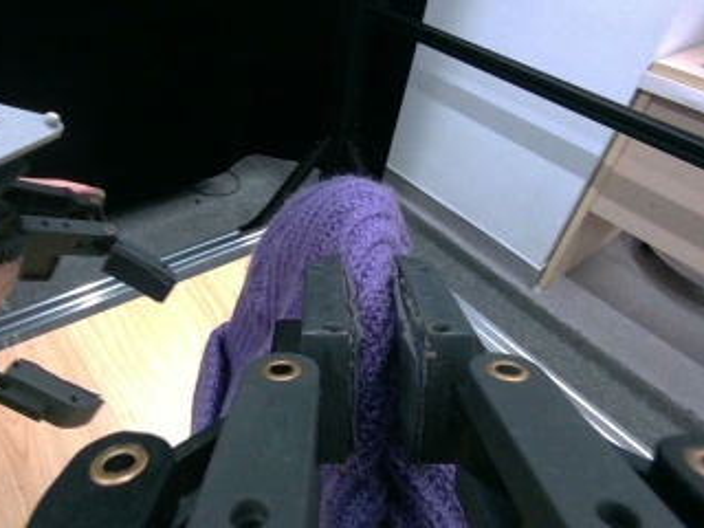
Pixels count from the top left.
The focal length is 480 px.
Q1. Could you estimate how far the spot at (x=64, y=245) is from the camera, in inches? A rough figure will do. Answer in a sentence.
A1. The camera sees the spot at (x=64, y=245) at a depth of 10 in.

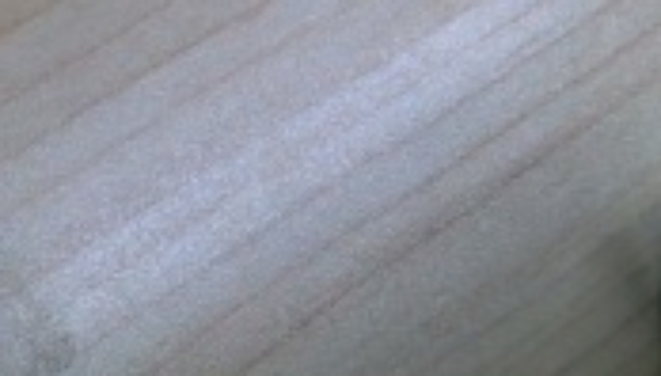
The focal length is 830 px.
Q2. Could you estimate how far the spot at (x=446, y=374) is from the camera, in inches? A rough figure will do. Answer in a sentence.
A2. The camera sees the spot at (x=446, y=374) at a depth of 4 in.

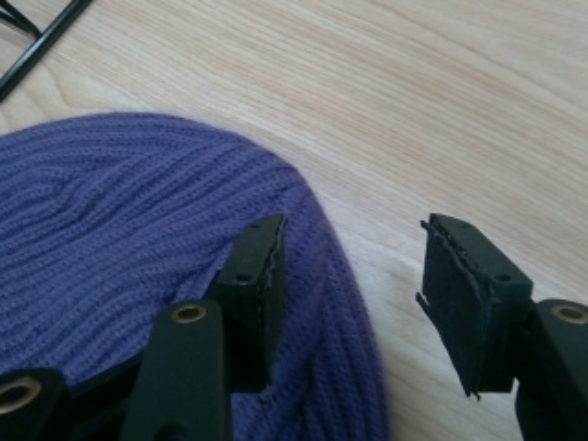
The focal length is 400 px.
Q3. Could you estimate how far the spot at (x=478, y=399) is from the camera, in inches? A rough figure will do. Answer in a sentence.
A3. The camera sees the spot at (x=478, y=399) at a depth of 5 in.

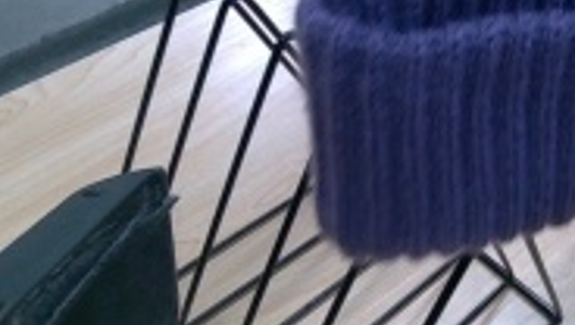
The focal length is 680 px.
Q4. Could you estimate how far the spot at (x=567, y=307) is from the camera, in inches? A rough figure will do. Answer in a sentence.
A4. The camera sees the spot at (x=567, y=307) at a depth of 14 in.

